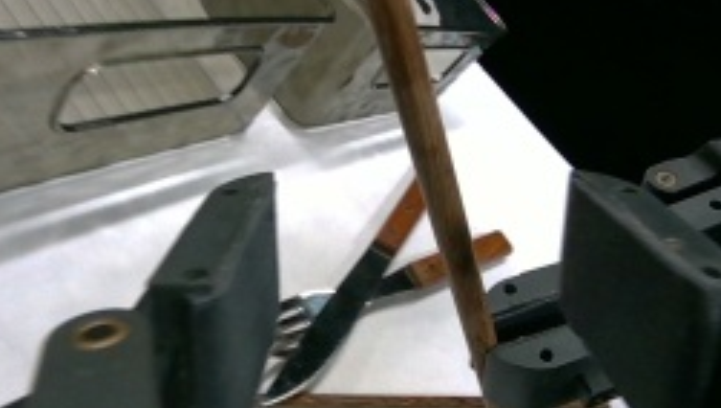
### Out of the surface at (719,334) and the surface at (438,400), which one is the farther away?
That's the surface at (438,400).

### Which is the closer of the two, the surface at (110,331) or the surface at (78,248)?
The surface at (110,331) is closer to the camera.

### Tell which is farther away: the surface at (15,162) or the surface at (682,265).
The surface at (15,162), by depth.

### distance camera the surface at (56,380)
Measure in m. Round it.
It's 0.06 meters away.

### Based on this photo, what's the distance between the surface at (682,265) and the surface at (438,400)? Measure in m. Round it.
Best guess: 0.21 meters.

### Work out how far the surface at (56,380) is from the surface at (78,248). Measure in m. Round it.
It comes to 0.17 meters.

